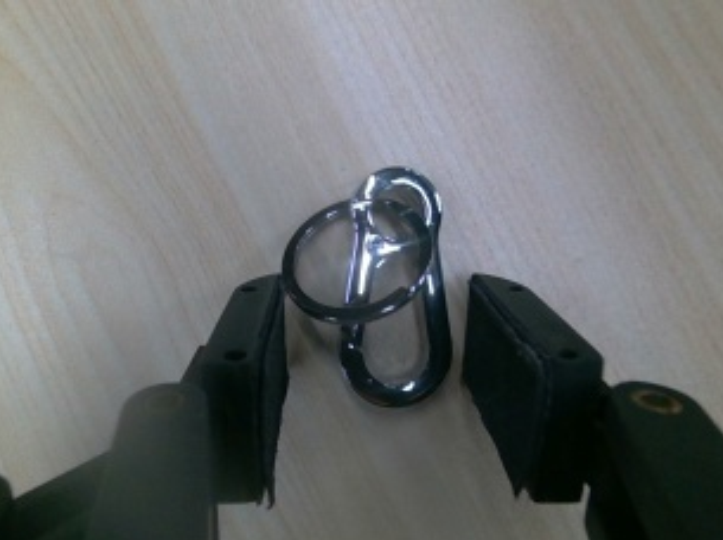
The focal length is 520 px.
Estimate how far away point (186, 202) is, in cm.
11.4
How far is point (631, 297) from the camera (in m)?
0.108
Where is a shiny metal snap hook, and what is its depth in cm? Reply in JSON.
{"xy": [392, 183], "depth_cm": 10.5}
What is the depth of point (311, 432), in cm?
11.3
